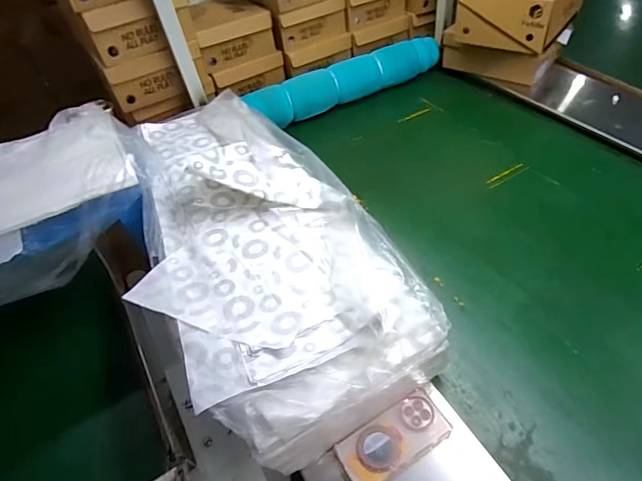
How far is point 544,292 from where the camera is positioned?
0.780 metres

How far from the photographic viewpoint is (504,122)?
1.202 m

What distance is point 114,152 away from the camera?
2.818 feet

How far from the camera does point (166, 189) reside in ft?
2.939

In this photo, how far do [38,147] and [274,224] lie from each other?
568 millimetres

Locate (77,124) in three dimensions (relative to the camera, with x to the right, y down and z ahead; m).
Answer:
(-0.537, -0.255, 0.945)

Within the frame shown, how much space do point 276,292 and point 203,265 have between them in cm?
14.7

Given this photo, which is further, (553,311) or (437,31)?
(437,31)

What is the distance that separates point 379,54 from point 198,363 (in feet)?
3.911

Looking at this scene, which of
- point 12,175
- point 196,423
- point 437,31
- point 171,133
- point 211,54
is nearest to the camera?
point 196,423

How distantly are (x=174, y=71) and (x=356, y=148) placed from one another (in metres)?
0.550

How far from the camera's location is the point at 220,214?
808mm

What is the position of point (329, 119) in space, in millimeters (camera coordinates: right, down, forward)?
(29, -397, 1355)

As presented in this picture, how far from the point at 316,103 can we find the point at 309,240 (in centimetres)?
70.6

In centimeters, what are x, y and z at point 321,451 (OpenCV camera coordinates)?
(0.1, 29.5, 56.2)

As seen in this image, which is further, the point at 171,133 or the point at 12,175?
the point at 171,133

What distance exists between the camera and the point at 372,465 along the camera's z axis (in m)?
0.563

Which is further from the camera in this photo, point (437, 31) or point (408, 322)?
point (437, 31)

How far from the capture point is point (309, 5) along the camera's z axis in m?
1.285

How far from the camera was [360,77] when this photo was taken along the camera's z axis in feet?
4.378

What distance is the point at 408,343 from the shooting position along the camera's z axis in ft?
1.866

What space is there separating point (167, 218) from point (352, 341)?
0.460m

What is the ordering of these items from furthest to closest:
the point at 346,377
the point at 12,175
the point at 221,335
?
1. the point at 12,175
2. the point at 221,335
3. the point at 346,377
